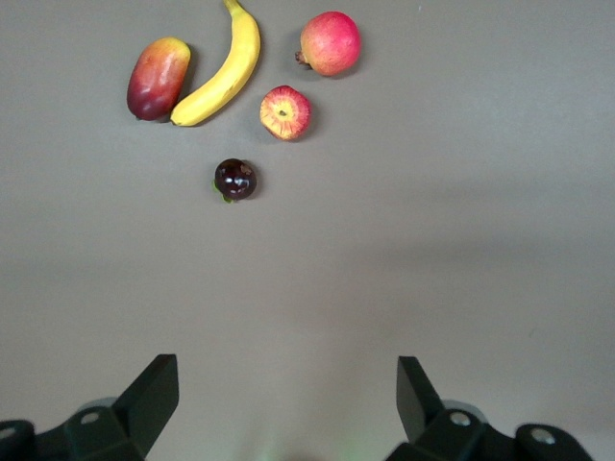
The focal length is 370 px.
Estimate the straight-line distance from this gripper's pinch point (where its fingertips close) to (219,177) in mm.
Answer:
409

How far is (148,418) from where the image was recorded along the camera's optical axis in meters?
0.124

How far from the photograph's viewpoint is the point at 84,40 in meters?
0.545

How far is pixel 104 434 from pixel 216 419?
647mm

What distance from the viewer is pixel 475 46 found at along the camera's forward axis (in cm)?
52.0

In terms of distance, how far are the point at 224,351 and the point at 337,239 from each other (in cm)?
27.7

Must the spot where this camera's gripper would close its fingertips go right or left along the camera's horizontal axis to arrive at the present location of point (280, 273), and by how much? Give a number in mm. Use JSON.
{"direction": "left", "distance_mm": 39}

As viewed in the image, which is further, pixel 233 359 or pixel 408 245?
pixel 233 359

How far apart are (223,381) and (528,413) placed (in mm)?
529

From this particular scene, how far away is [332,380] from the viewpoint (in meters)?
0.640

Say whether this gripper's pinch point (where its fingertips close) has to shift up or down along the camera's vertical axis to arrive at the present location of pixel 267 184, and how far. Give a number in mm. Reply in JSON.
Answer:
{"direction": "up", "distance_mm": 139}

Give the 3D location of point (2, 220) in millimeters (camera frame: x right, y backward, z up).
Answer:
(-507, -607, 23)

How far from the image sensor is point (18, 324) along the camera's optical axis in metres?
0.646

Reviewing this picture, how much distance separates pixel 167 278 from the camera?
615mm

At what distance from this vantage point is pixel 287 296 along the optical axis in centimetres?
61.2

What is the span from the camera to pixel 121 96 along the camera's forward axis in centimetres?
55.9

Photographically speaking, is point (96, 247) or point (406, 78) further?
point (96, 247)

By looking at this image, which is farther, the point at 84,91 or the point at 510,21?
the point at 84,91

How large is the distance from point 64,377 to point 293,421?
41.9cm

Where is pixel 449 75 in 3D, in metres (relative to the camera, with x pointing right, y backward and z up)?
(0.198, -0.530, 0.228)

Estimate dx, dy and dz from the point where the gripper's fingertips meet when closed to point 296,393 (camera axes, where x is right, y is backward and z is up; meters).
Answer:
(-0.014, -0.484, -0.215)

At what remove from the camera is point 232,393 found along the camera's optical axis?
65.5 cm

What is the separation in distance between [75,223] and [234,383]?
14.93 inches

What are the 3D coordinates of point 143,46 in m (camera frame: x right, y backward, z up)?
(-0.246, -0.543, 0.277)

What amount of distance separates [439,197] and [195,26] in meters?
0.439
